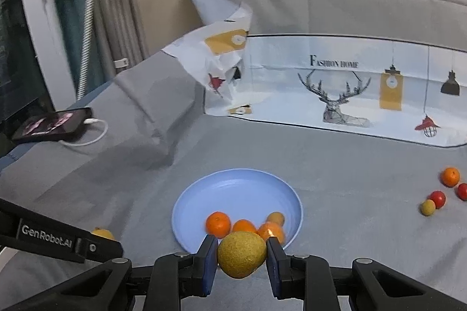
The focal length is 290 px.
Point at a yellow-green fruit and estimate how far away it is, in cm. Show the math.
Location: (241, 251)
Opposite edges: (222, 269), (259, 236)
Size in the image = sqrt((259 - 222)^2 + (269 - 236)^2) = 50 px
True size ≈ 2.3 cm
Depth = focal length * true size / size in the image = 290 * 2.3 / 50 = 13.3 cm
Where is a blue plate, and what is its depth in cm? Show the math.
Location: (250, 194)
Opposite edges: (172, 213), (302, 205)
Size in the image = sqrt((302 - 172)^2 + (213 - 205)^2) = 130 px
True size ≈ 19.8 cm
Depth = focal length * true size / size in the image = 290 * 19.8 / 130 = 44.2 cm
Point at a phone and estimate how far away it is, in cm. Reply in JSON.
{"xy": [66, 124], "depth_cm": 38.8}
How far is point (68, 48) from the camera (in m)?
0.864
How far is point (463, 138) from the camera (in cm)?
52.1
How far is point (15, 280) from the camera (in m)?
0.262
